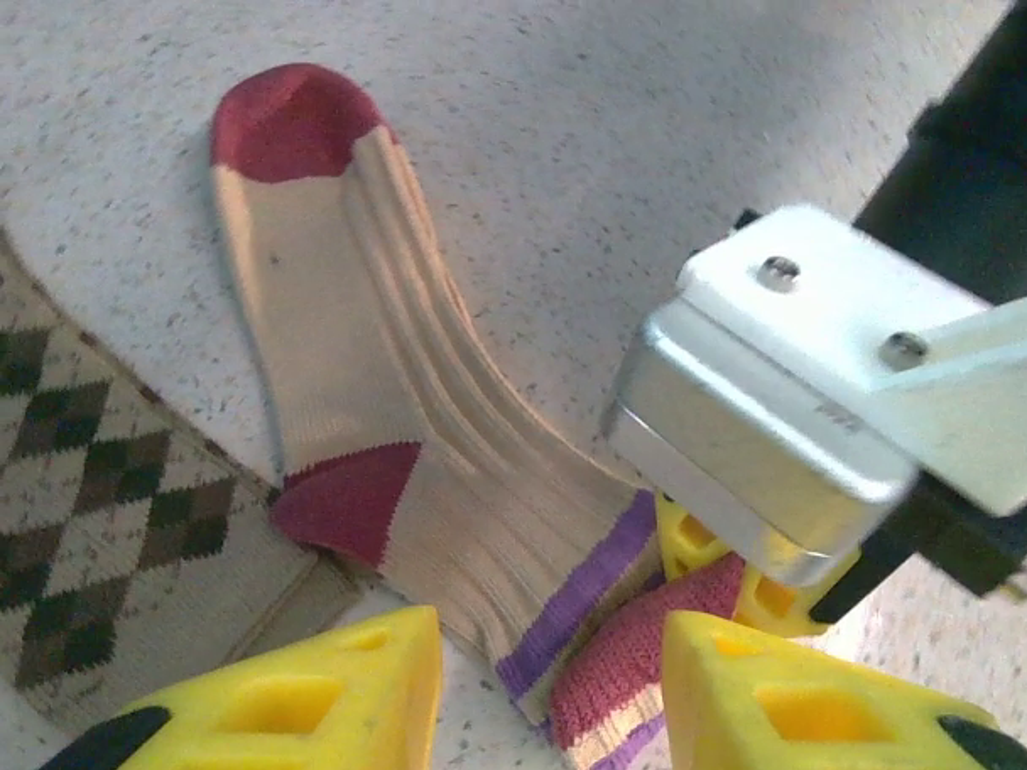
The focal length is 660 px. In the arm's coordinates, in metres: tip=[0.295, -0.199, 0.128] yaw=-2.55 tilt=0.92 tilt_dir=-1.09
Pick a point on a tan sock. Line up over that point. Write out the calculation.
Tan sock: at (380, 355)
Going straight down, the gripper lands at: (499, 678)
Error right in the image ≈ -0.045 m
Error up in the image ≈ 0.107 m
Image right, in the arm's axes = (cos(yaw), sin(yaw)) = (cos(-2.55), sin(-2.55)) = (-0.830, -0.558)
Image up, in the arm's axes = (-sin(yaw), cos(yaw)) = (0.558, -0.830)
Move = error right · image right + error up · image up = -0.045 · (-0.830, -0.558) + 0.107 · (0.558, -0.830) = (0.097, -0.064) m
New position = tip + move = (0.295, -0.199) + (0.097, -0.064) = (0.392, -0.263) m
Length of the move = √(0.097² + (-0.064)²) = 0.116 m
Already lined up (within 0.02 m)? 0.116 ≥ 0.02, so no
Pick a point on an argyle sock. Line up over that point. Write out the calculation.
Argyle sock: at (103, 490)
Going straight down, the gripper lands at: (499, 678)
Error right in the image ≈ -0.120 m
Error up in the image ≈ 0.051 m
Image right, in the arm's axes = (cos(yaw), sin(yaw)) = (cos(-2.55), sin(-2.55)) = (-0.830, -0.558)
Image up, in the arm's axes = (-sin(yaw), cos(yaw)) = (0.558, -0.830)
Move = error right · image right + error up · image up = -0.120 · (-0.830, -0.558) + 0.051 · (0.558, -0.830) = (0.128, 0.025) m
New position = tip + move = (0.295, -0.199) + (0.128, 0.025) = (0.423, -0.174) m
Length of the move = √(0.128² + 0.025²) = 0.130 m
Already lined up (within 0.02 m)? 0.130 ≥ 0.02, so no
